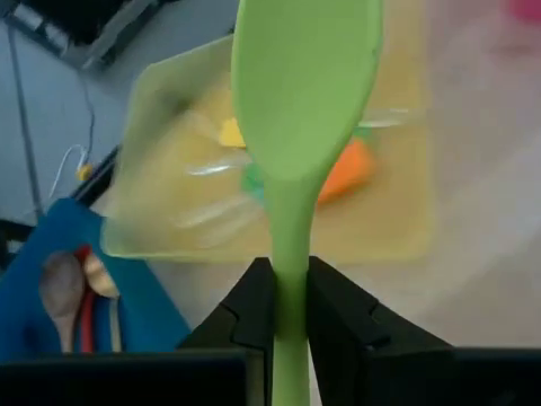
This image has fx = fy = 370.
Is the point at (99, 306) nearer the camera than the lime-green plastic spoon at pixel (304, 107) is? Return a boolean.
false
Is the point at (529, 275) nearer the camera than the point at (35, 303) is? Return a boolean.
true
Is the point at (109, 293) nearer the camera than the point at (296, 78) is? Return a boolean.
false
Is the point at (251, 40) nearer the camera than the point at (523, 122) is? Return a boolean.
true
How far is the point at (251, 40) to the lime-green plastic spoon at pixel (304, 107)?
2.4 centimetres
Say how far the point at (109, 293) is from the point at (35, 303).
12.8 centimetres
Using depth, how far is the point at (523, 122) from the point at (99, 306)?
38.2 centimetres
